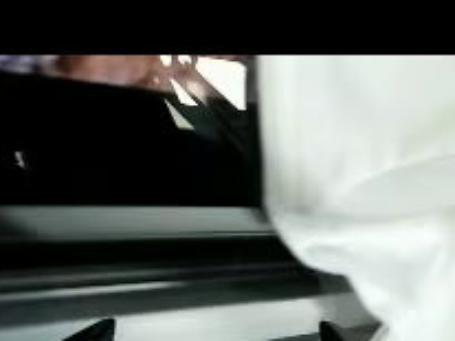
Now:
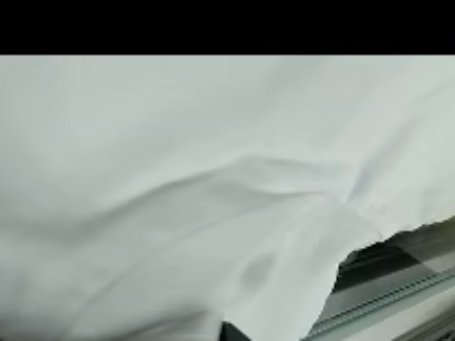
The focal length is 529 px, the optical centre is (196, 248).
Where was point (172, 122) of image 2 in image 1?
out of view
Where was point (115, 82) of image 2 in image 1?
out of view
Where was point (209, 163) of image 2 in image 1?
out of view
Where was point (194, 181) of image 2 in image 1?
out of view
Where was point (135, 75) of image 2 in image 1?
out of view
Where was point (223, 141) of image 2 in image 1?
out of view
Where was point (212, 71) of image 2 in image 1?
out of view
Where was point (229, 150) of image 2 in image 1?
out of view
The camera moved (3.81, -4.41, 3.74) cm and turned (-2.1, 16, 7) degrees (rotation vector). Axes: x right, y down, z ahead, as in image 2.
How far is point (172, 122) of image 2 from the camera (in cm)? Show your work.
In image 1: out of view, so can't triangulate
Estimated depth ≈ 16.4 cm
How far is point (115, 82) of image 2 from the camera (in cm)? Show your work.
In image 1: out of view, so can't triangulate
Estimated depth ≈ 14.2 cm
